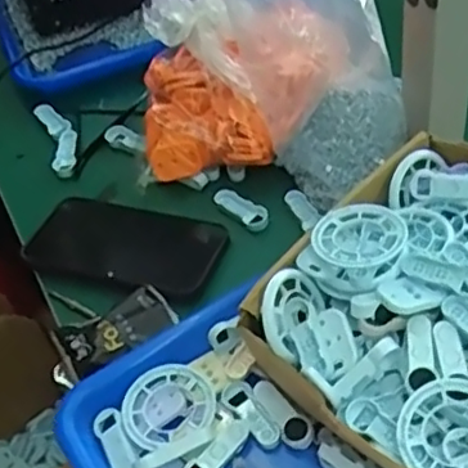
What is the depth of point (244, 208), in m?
0.57
